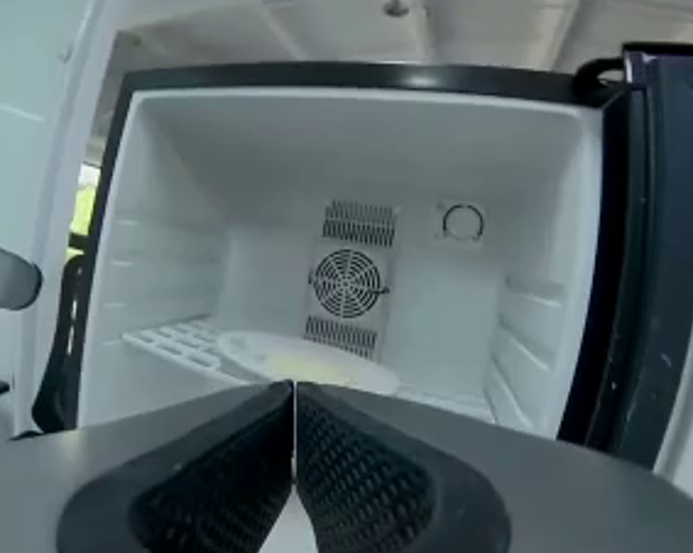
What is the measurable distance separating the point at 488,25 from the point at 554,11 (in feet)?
2.056

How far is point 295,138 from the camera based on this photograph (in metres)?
0.327

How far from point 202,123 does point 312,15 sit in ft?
10.977

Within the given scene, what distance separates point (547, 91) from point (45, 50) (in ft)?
5.469

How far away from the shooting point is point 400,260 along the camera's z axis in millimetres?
432

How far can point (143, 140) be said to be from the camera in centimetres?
29.7

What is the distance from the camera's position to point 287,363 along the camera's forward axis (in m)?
0.326

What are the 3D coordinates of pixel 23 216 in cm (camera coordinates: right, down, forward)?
(-123.3, -18.2, 109.9)

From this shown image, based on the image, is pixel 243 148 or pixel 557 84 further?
pixel 243 148

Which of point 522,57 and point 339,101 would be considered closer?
point 339,101

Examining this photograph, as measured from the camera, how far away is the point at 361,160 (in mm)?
357

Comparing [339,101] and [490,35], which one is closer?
[339,101]

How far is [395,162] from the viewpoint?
0.358 m

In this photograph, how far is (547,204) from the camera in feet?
0.841

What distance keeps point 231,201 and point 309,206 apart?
107mm

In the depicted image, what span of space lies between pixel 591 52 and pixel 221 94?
3962 millimetres

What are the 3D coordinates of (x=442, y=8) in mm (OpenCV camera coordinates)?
(926, -2347, 2751)

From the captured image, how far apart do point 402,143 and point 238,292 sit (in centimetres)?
29.5

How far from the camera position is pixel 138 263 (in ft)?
1.087

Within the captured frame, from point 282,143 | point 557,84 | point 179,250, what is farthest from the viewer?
point 179,250

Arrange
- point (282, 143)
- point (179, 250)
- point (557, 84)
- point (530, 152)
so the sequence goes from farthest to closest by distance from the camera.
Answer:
point (179, 250) → point (282, 143) → point (530, 152) → point (557, 84)

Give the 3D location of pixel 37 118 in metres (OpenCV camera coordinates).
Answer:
(-1.183, -0.566, 1.043)

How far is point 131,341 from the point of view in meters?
0.328
